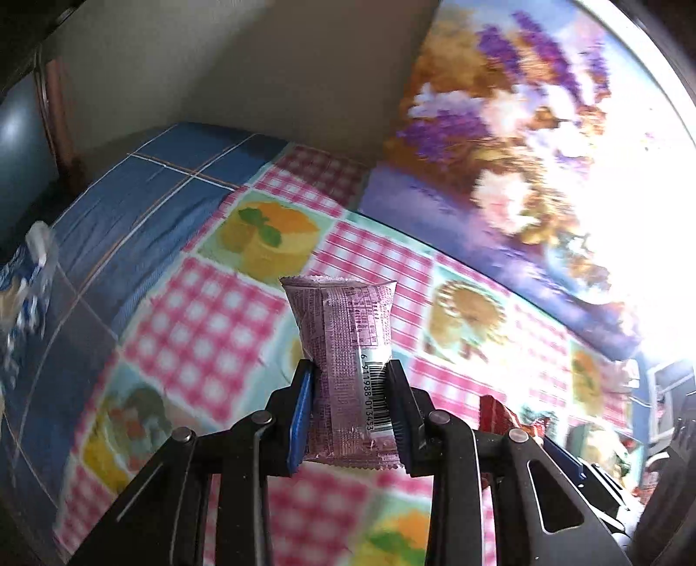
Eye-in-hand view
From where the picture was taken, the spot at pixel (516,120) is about 199 millimeters away.
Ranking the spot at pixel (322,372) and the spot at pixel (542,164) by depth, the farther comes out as the spot at pixel (542,164).
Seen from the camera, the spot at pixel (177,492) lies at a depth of 42 millimeters.
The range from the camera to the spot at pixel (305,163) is 315 millimeters.
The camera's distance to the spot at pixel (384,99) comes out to 313 millimeters.
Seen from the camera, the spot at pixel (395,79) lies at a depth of 284 millimeters.
